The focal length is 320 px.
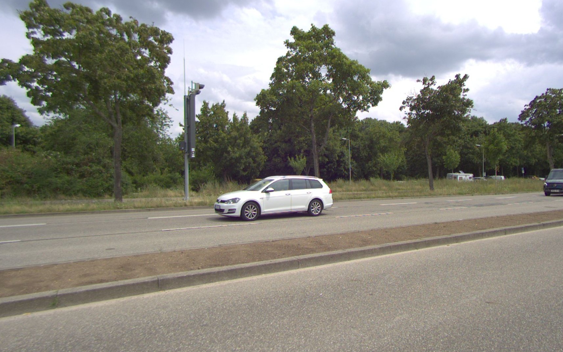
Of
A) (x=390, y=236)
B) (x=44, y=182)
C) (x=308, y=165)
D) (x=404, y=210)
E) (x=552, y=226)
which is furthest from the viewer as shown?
(x=308, y=165)

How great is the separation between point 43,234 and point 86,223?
2.07 meters

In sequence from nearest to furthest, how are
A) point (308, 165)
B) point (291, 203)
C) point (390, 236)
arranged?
point (390, 236), point (291, 203), point (308, 165)

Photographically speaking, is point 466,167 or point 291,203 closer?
point 291,203

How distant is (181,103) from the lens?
17.4m

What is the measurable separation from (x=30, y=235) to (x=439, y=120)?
89.7 feet

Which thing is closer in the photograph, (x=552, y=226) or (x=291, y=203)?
(x=552, y=226)

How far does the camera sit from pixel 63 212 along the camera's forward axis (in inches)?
537

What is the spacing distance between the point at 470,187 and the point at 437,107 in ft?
30.3

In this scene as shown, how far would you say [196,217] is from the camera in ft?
37.5

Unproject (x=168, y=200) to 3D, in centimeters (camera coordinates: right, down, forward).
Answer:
(-558, 118, 1632)

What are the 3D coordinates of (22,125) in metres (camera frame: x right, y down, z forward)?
(-27.68, -5.19, 35.58)

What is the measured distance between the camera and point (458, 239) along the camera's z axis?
7002 millimetres

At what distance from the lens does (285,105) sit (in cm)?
2077

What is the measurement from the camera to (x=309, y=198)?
11.9 m

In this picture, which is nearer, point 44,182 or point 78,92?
point 78,92

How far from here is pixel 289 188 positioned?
11.6 meters

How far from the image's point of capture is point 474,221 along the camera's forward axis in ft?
27.5

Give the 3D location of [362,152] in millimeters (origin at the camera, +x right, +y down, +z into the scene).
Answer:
(12807, -3577, 50529)

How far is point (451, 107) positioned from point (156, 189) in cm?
2176

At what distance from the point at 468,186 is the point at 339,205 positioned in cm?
2374

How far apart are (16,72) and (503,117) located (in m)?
84.3

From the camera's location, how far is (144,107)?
19.0 meters
